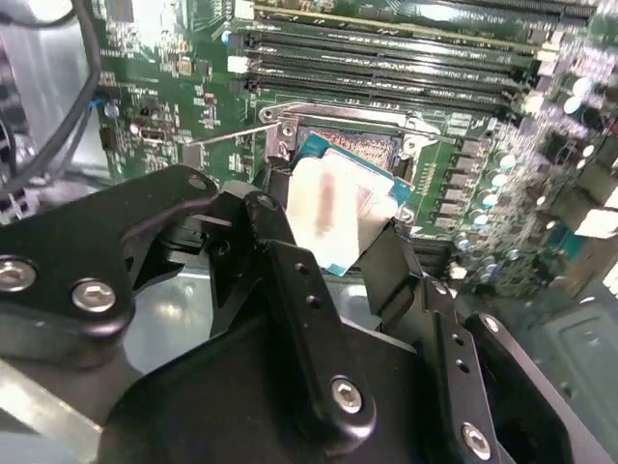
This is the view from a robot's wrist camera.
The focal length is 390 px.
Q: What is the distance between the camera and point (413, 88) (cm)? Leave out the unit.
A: 20.2
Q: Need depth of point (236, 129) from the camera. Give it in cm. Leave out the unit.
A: 21.9
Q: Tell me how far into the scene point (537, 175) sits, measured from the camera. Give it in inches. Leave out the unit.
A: 9.1
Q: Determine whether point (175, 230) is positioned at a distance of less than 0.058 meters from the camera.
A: No
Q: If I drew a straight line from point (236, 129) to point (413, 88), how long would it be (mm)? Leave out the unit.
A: 100
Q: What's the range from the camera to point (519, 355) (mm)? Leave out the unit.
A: 101
